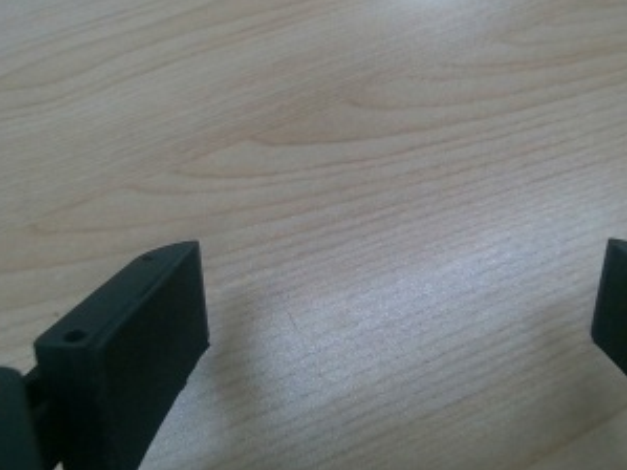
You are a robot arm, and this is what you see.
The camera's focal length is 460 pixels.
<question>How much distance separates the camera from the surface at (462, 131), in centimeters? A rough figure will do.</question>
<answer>12 cm</answer>
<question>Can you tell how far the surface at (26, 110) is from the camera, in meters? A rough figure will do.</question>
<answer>0.14 m</answer>
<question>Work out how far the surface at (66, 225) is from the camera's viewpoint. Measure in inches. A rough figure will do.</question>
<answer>5 in</answer>
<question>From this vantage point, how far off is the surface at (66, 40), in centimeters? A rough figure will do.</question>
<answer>15 cm</answer>
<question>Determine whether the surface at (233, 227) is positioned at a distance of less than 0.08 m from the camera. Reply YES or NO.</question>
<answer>NO</answer>
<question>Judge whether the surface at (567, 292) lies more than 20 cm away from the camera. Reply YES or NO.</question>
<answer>NO</answer>
